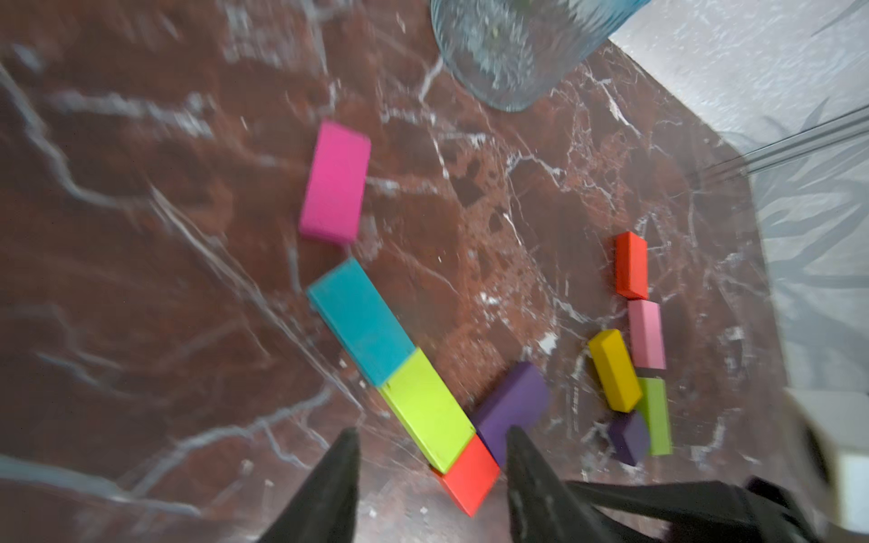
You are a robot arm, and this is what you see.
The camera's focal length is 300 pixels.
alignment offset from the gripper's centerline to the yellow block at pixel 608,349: right 6 inches, down 3 inches
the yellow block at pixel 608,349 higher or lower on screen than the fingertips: higher
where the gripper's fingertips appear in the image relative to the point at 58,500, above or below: above
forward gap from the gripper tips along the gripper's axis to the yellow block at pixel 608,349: 5 inches
